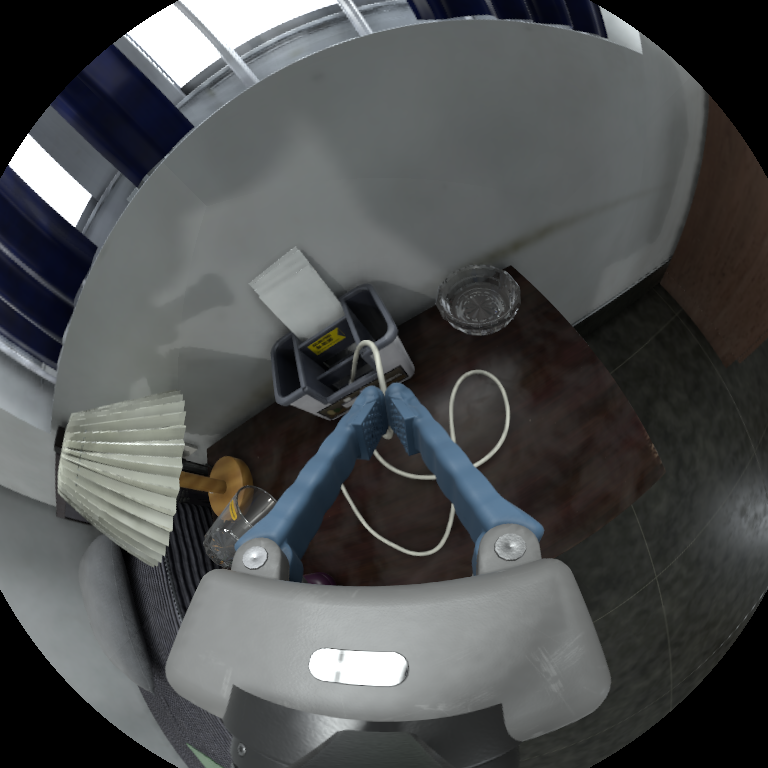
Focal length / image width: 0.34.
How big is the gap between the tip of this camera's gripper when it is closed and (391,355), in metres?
0.085

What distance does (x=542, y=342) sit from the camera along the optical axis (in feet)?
0.828

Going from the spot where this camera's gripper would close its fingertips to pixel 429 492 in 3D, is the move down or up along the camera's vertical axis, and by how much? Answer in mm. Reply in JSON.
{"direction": "down", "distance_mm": 93}

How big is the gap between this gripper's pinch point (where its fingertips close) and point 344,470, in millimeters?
63

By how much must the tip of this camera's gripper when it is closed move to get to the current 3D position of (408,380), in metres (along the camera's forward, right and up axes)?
(0.125, 0.026, 0.018)

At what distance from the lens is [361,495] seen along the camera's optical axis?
0.268 meters

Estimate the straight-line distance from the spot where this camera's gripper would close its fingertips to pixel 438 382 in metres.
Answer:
0.125

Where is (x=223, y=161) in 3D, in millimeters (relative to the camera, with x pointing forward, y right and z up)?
(124, -125, 174)

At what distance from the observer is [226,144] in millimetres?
113

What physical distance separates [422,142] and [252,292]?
0.728ft

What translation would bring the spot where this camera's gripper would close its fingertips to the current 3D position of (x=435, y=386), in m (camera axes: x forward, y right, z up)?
(0.109, 0.055, 0.012)

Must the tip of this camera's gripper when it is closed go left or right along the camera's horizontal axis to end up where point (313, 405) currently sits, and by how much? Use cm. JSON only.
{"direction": "left", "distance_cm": 7.7}

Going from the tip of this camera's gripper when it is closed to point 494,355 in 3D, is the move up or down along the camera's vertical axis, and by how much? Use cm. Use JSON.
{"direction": "up", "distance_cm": 4.6}

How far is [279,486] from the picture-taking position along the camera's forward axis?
31.4cm

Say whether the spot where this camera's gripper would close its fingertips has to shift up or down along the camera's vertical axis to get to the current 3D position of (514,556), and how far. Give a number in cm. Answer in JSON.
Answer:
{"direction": "down", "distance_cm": 3.2}

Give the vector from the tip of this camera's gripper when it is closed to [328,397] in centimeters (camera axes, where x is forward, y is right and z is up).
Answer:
(9.7, -6.1, 0.0)

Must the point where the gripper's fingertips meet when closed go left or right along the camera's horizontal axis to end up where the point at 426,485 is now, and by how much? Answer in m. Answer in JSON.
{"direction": "right", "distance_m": 0.040}

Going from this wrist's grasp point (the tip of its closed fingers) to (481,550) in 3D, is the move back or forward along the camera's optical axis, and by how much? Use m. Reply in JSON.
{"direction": "back", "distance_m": 0.118}

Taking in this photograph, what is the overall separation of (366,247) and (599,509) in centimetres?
34.6

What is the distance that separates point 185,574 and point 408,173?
0.682 meters
